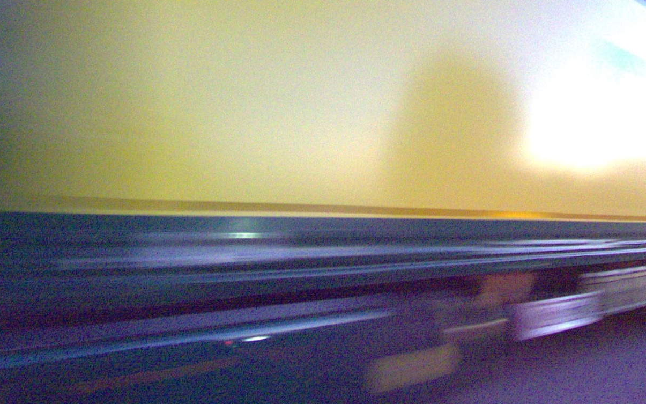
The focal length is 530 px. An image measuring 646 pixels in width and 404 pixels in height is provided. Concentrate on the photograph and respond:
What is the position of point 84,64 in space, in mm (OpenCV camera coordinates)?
(-972, -539, 2298)

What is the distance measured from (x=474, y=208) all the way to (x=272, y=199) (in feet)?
5.62

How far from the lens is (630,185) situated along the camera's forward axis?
17.9 feet

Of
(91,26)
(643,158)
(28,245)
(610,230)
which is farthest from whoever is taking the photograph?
(643,158)

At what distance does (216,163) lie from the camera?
270 cm

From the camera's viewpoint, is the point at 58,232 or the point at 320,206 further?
the point at 320,206

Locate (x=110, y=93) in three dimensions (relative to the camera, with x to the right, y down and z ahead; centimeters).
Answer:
(-92, -45, 243)

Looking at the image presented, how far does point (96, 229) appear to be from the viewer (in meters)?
2.36

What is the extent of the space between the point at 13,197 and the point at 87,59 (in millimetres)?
627

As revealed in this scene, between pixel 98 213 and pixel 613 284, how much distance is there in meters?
5.16

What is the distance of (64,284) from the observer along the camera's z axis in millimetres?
2296

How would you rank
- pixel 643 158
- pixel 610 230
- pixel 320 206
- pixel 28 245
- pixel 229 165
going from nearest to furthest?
pixel 28 245
pixel 229 165
pixel 320 206
pixel 610 230
pixel 643 158

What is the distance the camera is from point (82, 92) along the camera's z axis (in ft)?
7.74

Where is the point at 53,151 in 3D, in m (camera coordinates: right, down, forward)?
(-1.12, -0.20, 2.34)

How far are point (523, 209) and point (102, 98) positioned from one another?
320cm

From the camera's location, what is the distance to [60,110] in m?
2.34

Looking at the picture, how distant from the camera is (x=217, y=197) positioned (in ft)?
8.67

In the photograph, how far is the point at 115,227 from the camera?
7.88ft

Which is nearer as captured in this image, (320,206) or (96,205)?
(96,205)

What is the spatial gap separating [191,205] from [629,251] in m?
4.94

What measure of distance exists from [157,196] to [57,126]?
479 mm

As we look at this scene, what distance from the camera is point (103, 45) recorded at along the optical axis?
7.91 ft
